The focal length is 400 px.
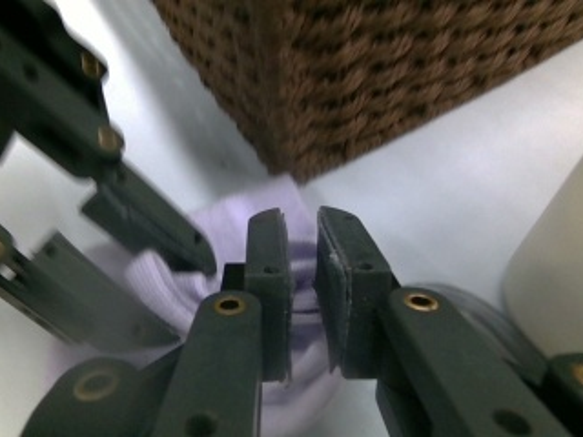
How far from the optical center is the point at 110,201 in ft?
0.358

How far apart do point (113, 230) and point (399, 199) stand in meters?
0.113

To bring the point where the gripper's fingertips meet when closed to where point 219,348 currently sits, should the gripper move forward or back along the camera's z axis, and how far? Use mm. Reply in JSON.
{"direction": "back", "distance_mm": 58}

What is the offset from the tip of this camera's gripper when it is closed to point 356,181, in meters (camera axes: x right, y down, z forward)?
(0.027, -0.025, 0.064)

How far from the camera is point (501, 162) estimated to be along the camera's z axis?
7.01 inches

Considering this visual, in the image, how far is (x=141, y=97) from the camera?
21.8 cm

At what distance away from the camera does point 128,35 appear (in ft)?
0.835

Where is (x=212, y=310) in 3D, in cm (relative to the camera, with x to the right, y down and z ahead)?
(-1.3, 1.5, 6.4)

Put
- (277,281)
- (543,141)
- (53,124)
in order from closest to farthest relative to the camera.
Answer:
(277,281) → (53,124) → (543,141)

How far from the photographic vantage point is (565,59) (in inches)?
8.46

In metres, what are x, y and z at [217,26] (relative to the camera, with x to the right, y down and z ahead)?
(-0.031, -0.080, 0.162)

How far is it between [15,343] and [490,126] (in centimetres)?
22.2

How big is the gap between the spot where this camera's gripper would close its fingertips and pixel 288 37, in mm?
64

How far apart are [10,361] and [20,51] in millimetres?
109

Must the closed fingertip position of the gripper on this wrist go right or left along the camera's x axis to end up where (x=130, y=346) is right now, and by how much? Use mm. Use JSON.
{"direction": "left", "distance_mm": 37}

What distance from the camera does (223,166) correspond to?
18.5 centimetres

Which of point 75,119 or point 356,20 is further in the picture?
point 356,20

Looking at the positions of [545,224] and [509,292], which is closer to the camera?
[545,224]

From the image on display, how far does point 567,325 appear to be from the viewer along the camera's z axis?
0.114 meters

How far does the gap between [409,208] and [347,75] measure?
6.0 centimetres

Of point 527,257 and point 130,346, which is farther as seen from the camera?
point 527,257

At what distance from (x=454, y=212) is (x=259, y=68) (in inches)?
3.78

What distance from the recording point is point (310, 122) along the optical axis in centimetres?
15.3

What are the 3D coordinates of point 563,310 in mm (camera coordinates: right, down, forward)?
(74, 25, 113)

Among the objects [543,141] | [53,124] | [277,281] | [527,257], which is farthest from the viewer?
[543,141]

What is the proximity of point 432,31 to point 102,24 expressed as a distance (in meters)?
0.225

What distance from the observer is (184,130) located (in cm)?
20.1
